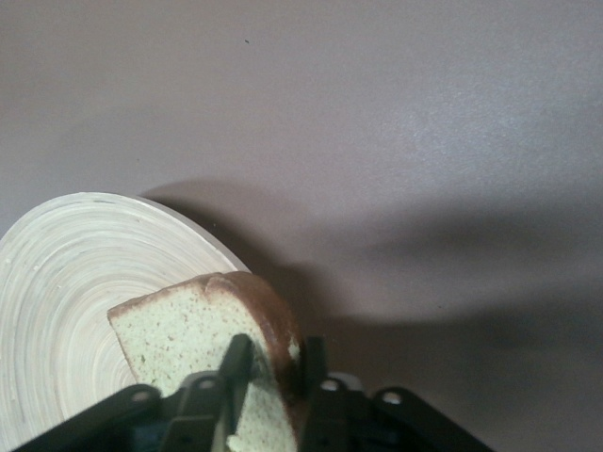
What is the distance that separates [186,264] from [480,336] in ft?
0.527

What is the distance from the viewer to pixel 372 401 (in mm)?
114

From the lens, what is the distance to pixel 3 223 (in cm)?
32.6

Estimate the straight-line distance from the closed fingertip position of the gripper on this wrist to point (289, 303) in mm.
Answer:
54

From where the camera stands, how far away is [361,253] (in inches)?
7.71

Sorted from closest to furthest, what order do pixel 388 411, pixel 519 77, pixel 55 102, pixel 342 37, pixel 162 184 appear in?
pixel 388 411 < pixel 519 77 < pixel 342 37 < pixel 162 184 < pixel 55 102

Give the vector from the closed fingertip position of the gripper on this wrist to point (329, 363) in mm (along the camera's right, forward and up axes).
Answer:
(25, 45, -18)

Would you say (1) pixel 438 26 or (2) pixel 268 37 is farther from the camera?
(2) pixel 268 37

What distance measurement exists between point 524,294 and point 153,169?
9.13 inches

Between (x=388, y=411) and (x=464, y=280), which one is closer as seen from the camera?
(x=388, y=411)

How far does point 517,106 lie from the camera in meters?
0.161

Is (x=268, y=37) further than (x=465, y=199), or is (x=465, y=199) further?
(x=268, y=37)

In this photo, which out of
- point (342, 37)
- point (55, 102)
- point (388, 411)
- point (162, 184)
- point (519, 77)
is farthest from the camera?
point (55, 102)

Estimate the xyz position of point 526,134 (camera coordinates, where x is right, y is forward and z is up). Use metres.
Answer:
(0.099, 0.161, 0.042)

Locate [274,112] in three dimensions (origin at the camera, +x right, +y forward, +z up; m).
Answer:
(-0.017, 0.208, 0.066)

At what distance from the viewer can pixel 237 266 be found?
187mm

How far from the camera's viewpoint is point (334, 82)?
19.3 centimetres

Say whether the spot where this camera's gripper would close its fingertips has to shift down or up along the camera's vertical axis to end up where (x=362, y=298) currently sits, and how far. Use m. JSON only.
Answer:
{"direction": "up", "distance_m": 0.021}

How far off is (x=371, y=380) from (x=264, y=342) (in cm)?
8.4

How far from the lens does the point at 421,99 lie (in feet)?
0.579

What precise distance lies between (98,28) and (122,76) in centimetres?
4.1

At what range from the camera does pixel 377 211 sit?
0.624 ft

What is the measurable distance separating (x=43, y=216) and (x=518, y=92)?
283mm

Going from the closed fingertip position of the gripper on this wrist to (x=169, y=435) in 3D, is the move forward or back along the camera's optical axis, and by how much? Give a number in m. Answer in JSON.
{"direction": "back", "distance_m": 0.075}

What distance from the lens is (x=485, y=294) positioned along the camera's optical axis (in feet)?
0.568

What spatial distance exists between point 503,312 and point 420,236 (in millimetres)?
52

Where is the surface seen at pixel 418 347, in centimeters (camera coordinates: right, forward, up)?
(6.0, 18.8, -6.2)
